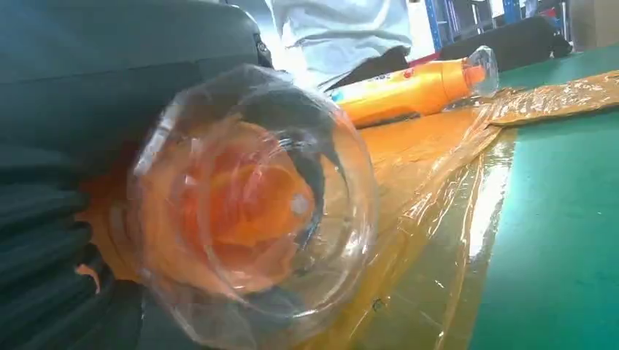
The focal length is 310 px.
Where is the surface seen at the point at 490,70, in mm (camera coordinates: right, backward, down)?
(216, -379, -130)

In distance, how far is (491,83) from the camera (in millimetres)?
384

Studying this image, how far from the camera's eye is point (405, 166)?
0.777 feet

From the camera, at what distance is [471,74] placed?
38.4cm

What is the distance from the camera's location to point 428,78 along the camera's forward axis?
1.327ft

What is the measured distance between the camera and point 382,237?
0.507 feet

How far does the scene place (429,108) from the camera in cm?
42.0

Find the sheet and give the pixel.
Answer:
(438, 168)

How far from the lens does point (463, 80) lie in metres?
0.387

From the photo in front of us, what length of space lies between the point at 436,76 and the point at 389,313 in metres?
0.363

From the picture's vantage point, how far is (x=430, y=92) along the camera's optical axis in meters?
0.408

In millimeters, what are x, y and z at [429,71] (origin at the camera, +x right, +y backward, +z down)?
(151, -405, -138)

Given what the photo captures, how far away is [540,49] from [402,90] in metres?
0.414

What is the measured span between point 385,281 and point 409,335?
2.5 cm

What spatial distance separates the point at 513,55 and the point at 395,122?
39.2 cm
